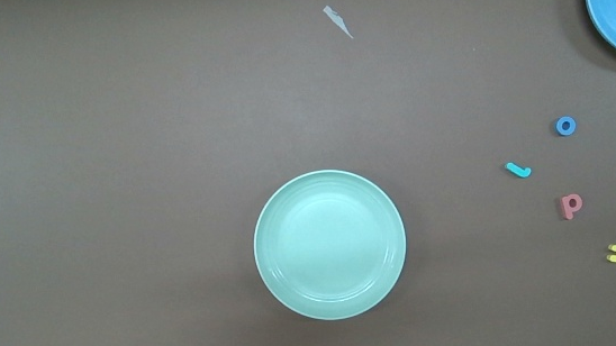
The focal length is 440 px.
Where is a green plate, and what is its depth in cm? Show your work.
Pixel: (329, 239)
Edges: (254, 244), (405, 244)
Size in the image = 405 - 254 = 151 px
Actual size ≈ 19.6 cm
Depth = focal length * actual size / size in the image = 440 * 19.6 / 151 = 57.1 cm
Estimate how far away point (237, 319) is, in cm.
60.5
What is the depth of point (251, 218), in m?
0.59
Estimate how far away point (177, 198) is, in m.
0.59
